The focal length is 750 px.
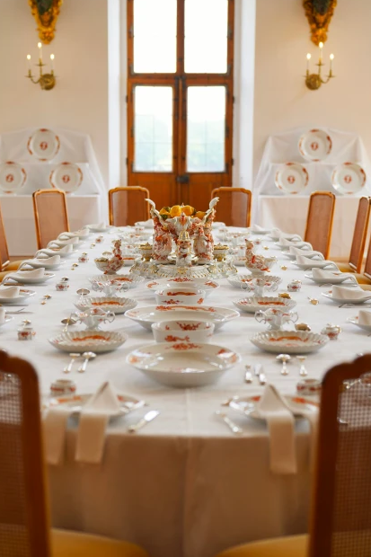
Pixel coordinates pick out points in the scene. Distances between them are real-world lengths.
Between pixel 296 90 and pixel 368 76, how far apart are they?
29.5 inches

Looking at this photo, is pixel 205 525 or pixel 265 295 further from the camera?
pixel 265 295

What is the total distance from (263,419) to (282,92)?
22.1ft

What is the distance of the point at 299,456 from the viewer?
1475 mm

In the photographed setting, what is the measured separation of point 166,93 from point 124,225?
3.26 meters

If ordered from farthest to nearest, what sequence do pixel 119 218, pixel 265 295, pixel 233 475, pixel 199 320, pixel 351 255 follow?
pixel 119 218
pixel 351 255
pixel 265 295
pixel 199 320
pixel 233 475

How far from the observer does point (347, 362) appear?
1.15 m

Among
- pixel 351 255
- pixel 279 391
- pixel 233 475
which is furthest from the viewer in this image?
pixel 351 255

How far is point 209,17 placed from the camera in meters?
8.48

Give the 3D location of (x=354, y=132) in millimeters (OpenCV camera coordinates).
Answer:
(1772, -1531, 7860)

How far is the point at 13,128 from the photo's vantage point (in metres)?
7.82

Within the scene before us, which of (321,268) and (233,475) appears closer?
(233,475)

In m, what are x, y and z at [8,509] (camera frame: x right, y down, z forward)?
(-0.30, 0.39, 1.28)

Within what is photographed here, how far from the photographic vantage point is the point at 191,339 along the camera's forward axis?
2.06m

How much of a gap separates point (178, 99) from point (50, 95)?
1565 mm

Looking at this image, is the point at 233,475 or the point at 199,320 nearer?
the point at 233,475

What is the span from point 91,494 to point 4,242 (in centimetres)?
362

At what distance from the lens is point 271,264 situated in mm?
3526

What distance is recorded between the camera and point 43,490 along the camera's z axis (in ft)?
4.05

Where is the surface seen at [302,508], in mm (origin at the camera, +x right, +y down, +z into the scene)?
(238, 468, 1533)

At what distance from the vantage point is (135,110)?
28.3 ft

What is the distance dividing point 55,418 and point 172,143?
7386 millimetres

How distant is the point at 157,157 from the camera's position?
8.68m
